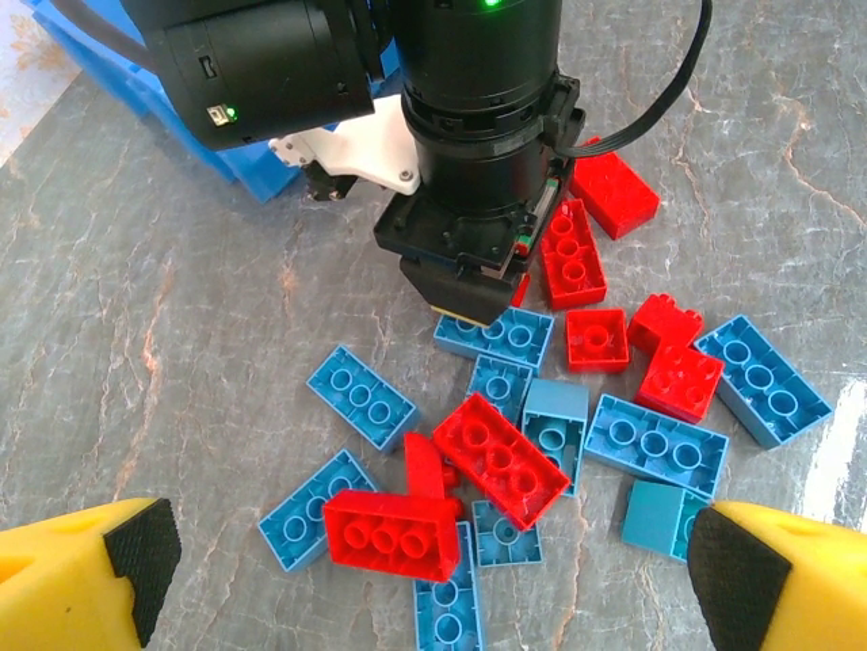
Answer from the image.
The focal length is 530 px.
Which side should I shove the teal-blue lego @ (660, 514) from, left or right, so it slides out of the frame across the more distant side edge? right
If you pull the blue brick @ (768, 396) toward the centre of the photo, on which side of it are you, left or right? left
Which of the blue brick @ (768, 396) or the teal-blue lego @ (660, 514) leaves more empty space between itself and the top of the image? the teal-blue lego
